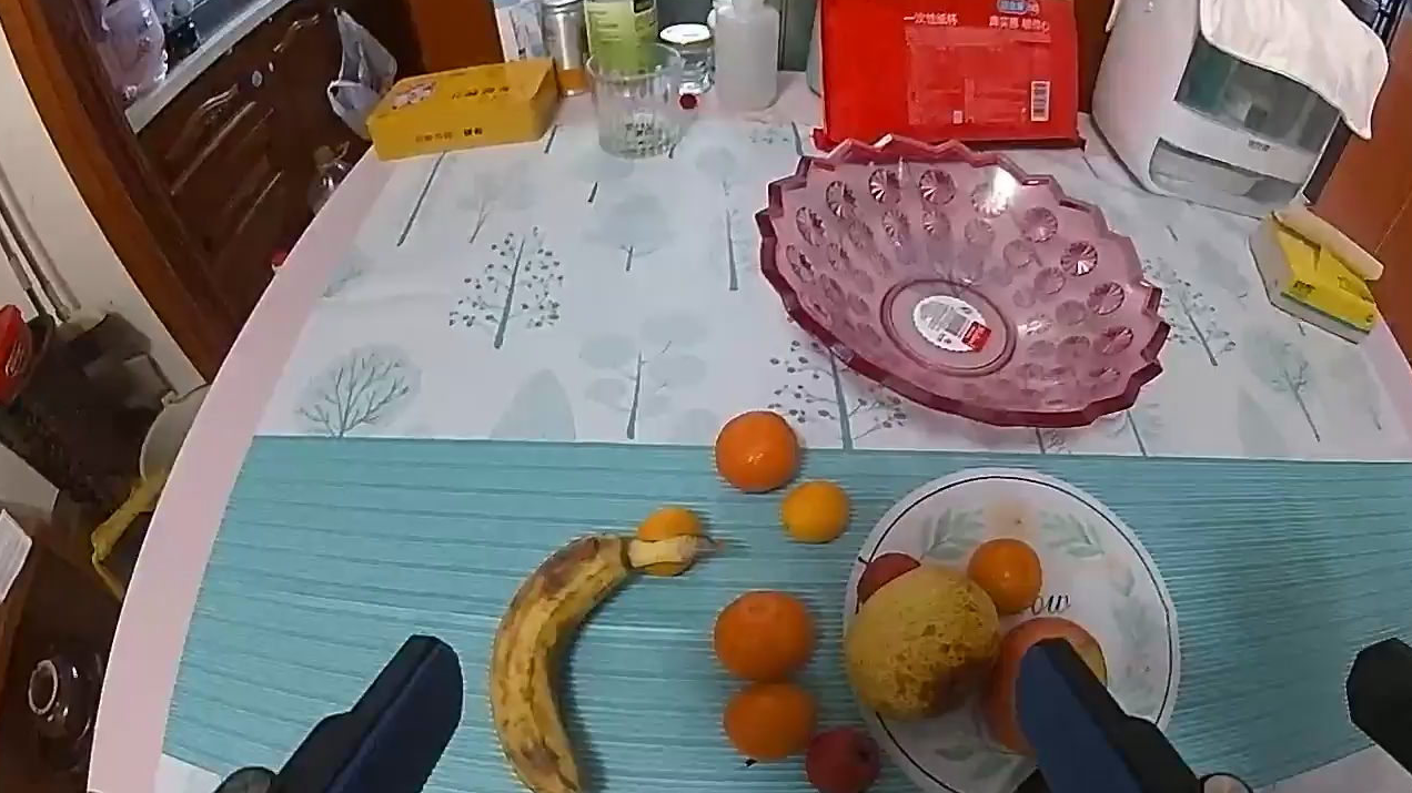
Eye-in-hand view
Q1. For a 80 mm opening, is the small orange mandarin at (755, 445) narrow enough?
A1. Yes

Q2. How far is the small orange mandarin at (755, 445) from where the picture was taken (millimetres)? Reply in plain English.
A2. From the viewpoint of this photo, the small orange mandarin at (755, 445) is 354 mm away.

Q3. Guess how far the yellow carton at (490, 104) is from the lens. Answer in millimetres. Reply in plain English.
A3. The camera is separated from the yellow carton at (490, 104) by 554 mm.

